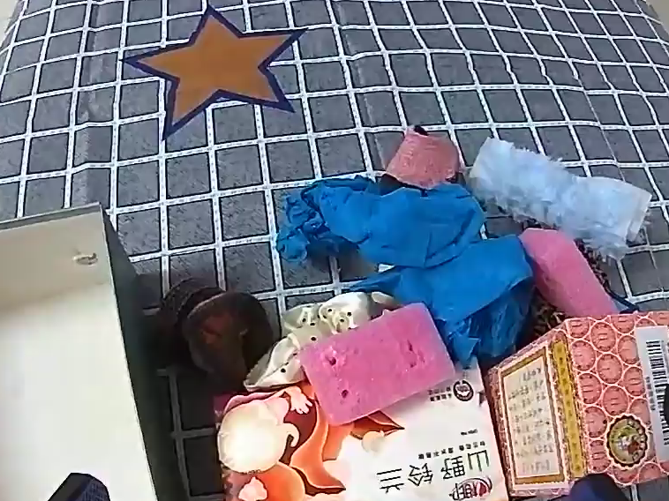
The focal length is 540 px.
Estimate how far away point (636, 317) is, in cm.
22.7
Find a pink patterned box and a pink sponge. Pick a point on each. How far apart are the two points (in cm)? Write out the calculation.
Pink patterned box: pixel (577, 400), depth ~ 21.8 cm
Pink sponge: pixel (395, 356), depth ~ 28.1 cm
Difference in the image plane ~ 7.6 cm
Depth difference = 28.1 - 21.8 = 6.3 cm
Total distance = sqrt(difference in the image plane**2 + depth difference**2) = sqrt(7.6**2 + 6.3**2) = 9.9 cm
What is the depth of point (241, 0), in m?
0.46
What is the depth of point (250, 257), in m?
0.38
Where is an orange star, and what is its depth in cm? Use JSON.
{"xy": [219, 62], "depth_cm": 43.3}
